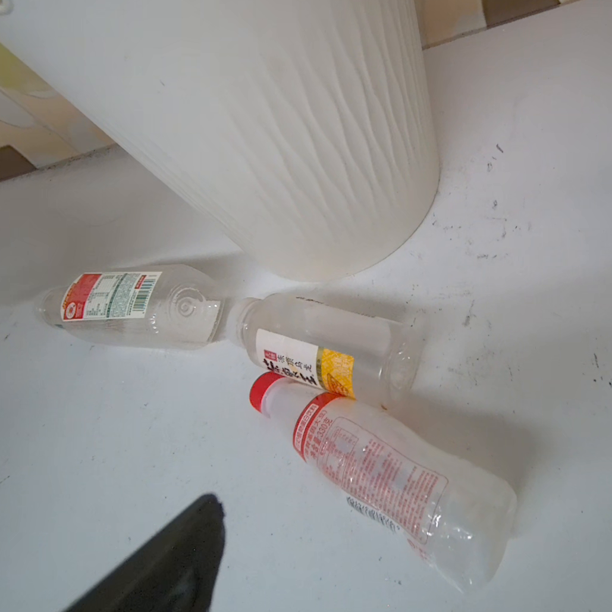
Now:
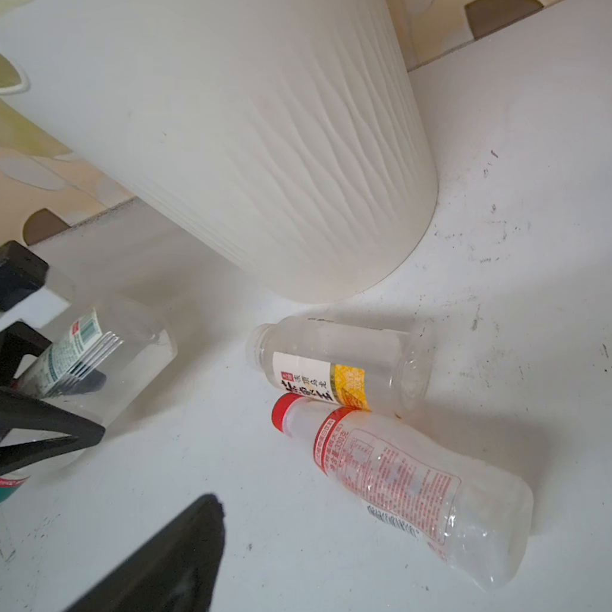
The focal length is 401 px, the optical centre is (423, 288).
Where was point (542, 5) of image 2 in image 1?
[559, 2]
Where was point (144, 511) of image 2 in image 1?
[104, 481]
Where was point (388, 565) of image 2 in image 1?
[361, 556]
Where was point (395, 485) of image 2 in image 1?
[378, 479]
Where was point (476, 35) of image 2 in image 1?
[490, 23]
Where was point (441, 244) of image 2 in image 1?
[438, 235]
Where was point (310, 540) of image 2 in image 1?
[282, 525]
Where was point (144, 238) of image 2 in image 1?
[120, 191]
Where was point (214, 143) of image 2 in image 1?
[217, 100]
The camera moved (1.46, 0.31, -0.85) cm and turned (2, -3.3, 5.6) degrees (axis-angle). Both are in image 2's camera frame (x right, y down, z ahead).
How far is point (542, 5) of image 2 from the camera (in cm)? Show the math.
Match in image 1: (559, 2)
Lens distortion: small, but non-square pixels can throw off triangulation
Depth ≈ 53.0 cm
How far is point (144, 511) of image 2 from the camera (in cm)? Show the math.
Match in image 1: (104, 481)
Lens distortion: small, but non-square pixels can throw off triangulation
Depth ≈ 34.5 cm
